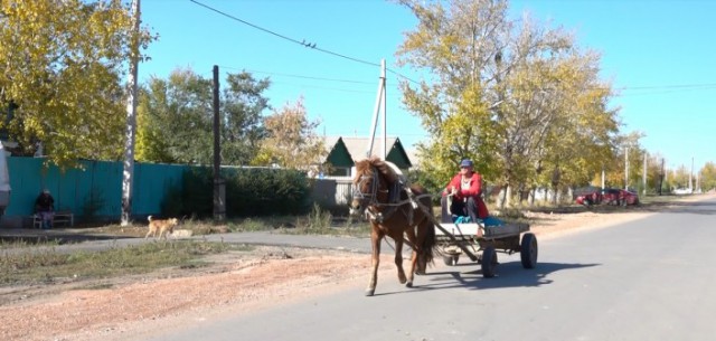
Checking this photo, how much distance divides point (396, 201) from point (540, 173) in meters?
36.6

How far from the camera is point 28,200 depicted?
72.9 ft

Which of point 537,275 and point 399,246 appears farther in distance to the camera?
point 537,275

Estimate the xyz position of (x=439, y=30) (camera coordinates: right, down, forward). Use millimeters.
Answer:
(4011, -6916, 33969)

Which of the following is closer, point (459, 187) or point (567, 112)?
point (459, 187)

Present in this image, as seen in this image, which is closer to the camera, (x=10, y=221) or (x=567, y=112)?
(x=10, y=221)

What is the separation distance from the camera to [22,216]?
21984 mm

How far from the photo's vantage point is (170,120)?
142 ft

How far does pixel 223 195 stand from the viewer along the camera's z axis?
26109 millimetres

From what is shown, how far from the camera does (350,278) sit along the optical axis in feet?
40.4

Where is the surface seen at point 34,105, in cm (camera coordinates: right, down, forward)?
(-937, -188, 1988)

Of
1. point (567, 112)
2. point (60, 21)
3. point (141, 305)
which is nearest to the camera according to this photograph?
point (141, 305)

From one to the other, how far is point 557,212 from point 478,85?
598 inches

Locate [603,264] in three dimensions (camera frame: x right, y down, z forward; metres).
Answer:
(5.21, 1.99, 14.58)

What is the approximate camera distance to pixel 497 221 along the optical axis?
1268 centimetres

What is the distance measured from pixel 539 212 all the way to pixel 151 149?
2341cm

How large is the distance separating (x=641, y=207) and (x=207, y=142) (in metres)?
35.8

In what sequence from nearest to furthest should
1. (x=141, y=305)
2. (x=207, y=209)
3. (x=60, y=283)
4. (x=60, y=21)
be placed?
(x=141, y=305)
(x=60, y=283)
(x=60, y=21)
(x=207, y=209)

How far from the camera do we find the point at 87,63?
69.3ft

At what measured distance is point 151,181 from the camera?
2670 cm

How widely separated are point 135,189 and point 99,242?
7.97 metres

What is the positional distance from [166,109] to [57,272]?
32.6 meters

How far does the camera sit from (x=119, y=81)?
22688mm
